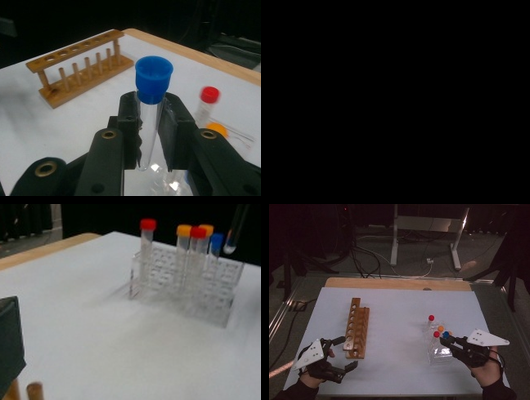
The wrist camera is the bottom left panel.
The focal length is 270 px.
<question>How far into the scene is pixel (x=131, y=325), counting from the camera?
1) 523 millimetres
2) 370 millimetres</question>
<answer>2)</answer>
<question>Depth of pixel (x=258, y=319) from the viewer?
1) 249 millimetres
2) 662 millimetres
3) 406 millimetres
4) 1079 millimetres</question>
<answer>3)</answer>
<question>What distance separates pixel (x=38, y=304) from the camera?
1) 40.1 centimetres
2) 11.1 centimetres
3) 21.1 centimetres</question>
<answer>1)</answer>
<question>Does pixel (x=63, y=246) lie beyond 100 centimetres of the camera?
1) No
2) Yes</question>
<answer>1)</answer>
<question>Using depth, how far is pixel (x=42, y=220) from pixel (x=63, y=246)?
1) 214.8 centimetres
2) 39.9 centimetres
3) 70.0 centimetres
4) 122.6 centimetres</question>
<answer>1)</answer>
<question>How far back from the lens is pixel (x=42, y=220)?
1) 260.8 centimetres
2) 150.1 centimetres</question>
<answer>1)</answer>
